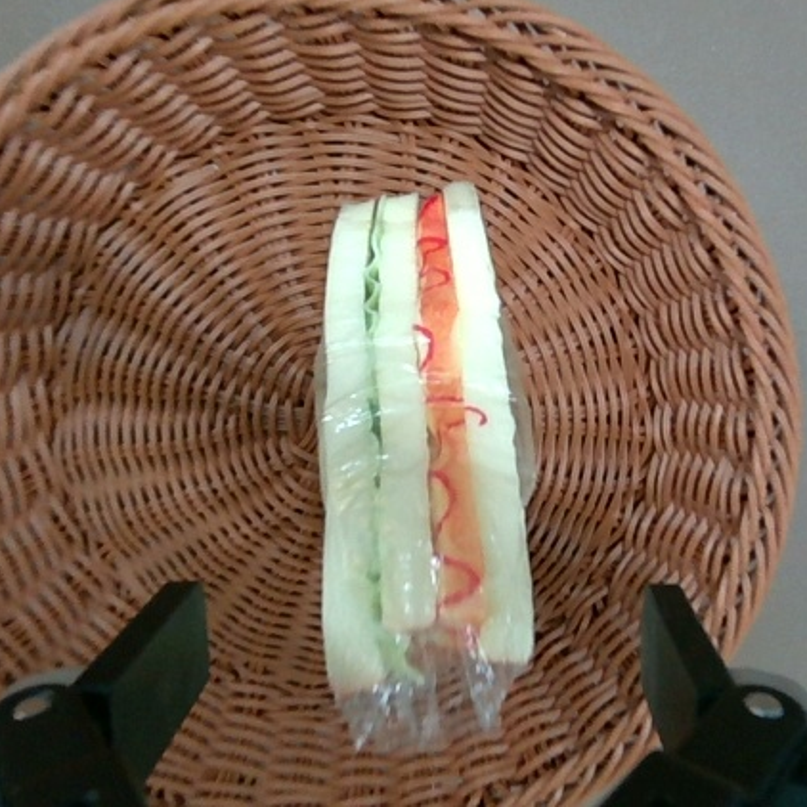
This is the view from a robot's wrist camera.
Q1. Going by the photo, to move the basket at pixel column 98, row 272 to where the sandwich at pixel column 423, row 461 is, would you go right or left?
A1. right

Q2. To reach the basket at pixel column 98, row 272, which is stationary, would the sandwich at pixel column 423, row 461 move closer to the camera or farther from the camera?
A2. farther

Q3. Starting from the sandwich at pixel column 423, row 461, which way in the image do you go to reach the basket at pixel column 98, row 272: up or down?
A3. up

